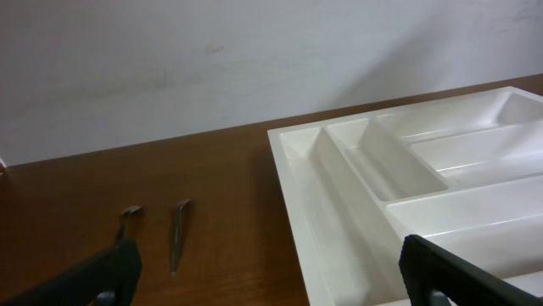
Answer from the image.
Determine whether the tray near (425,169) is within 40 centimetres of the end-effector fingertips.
Yes
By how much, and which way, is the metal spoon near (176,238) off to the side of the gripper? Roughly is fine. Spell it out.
Left by twelve centimetres
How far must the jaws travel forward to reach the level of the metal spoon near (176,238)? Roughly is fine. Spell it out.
Nineteen centimetres
